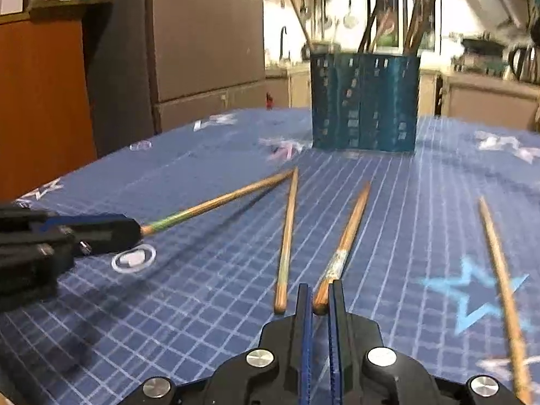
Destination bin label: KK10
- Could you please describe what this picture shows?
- A robot gripper is over a table with several thin wooden sticks lying on it and a container holding more sticks, with a kitchen in the background.
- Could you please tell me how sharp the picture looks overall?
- Somewhat grainy and soft
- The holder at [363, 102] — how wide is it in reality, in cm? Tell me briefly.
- Roughly 14.2 cm.
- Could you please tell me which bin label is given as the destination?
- KK10
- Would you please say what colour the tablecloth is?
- The tablecloth is blue with lighter lines and star shapes.
